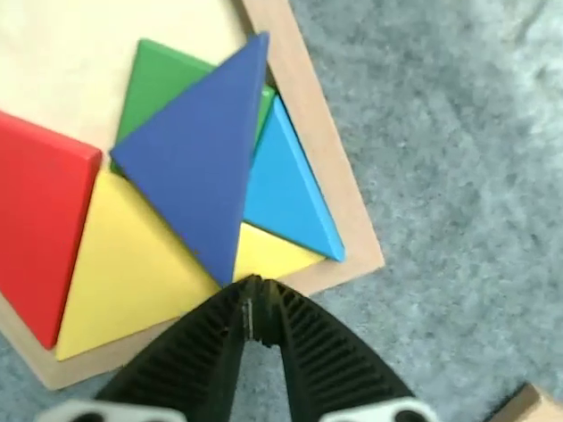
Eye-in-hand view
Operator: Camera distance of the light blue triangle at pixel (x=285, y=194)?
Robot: 11.1 cm
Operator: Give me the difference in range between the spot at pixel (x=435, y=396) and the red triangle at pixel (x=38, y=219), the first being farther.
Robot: 3.3 cm
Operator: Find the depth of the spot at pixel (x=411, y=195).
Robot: 12.1 cm
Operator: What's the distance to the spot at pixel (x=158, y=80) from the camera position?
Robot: 10.1 cm
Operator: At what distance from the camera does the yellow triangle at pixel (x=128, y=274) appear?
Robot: 12.0 cm
